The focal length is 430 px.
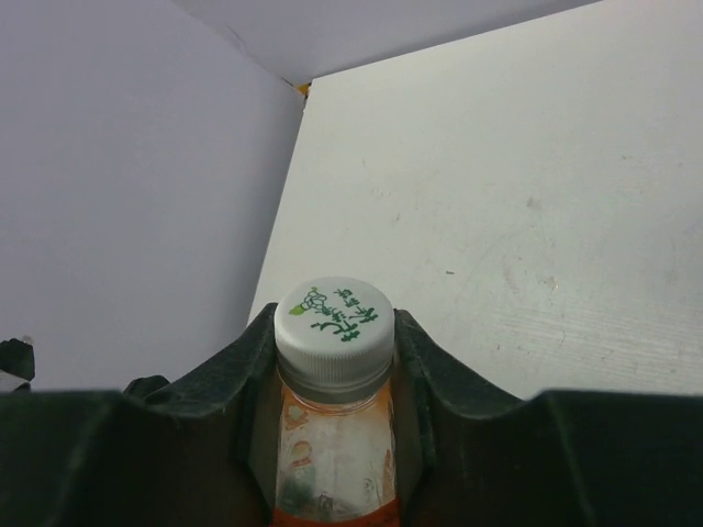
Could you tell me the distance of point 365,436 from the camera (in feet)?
0.38

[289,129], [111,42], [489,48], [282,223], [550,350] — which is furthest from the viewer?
[289,129]

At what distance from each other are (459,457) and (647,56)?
21.98 inches

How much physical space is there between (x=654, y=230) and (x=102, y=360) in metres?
0.76

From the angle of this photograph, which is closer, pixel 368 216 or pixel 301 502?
pixel 301 502

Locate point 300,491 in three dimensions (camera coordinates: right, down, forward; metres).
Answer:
(-0.013, 0.060, 0.113)

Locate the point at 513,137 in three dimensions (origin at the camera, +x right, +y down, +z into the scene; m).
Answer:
(0.206, -0.156, 0.540)

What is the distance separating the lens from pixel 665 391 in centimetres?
37.8

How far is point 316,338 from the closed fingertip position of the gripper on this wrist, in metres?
0.04

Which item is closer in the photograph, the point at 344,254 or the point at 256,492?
the point at 256,492

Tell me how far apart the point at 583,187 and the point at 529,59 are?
0.659ft

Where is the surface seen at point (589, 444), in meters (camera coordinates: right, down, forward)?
(0.020, 0.015, 0.036)

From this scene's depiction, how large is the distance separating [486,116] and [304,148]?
37.1 centimetres

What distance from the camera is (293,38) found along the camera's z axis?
29.60 inches

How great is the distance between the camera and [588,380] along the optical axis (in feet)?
1.38

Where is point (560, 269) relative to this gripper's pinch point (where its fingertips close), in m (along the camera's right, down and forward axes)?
(0.230, -0.011, 0.313)

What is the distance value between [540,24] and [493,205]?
25.1cm

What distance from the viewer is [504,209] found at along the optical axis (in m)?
0.52

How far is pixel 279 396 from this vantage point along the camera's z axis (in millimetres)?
122

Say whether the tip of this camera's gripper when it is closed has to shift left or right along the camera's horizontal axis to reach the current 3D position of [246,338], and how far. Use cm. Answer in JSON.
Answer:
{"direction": "left", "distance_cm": 2.3}

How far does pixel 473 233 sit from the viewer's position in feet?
1.78

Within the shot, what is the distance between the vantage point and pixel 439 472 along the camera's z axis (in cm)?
7.5

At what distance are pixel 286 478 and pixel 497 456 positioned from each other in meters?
0.08

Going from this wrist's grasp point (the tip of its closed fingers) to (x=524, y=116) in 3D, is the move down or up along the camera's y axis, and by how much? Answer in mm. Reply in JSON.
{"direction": "up", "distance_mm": 200}

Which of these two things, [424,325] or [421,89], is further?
[421,89]

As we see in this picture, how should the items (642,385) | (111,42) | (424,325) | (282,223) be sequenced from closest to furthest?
(642,385) → (424,325) → (111,42) → (282,223)

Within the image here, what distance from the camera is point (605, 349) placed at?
41.6 centimetres
